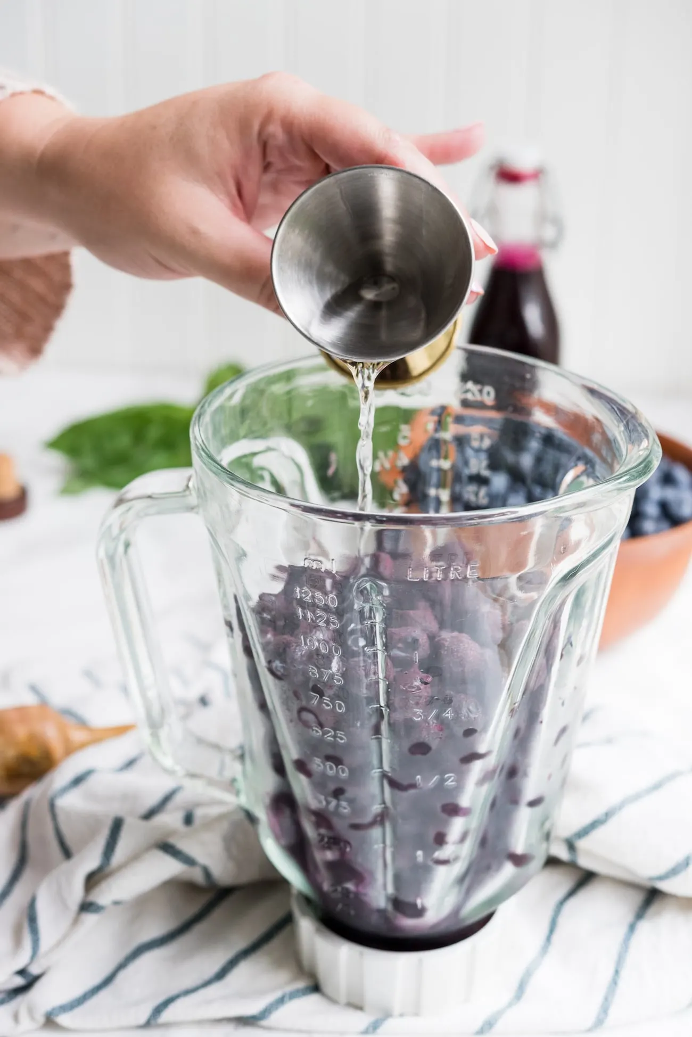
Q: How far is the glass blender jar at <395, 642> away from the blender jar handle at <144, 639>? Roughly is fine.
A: 9 cm
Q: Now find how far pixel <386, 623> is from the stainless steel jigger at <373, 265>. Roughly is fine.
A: 11 cm
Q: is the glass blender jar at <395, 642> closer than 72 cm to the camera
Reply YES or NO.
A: YES
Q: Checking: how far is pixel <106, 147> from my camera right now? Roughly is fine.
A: 50 cm
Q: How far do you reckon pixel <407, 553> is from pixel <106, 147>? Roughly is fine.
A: 18 cm
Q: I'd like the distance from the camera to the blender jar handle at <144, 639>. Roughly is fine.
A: 48 cm
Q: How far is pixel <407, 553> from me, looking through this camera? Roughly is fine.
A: 41 cm
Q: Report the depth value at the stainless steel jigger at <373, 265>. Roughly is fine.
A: 46 cm
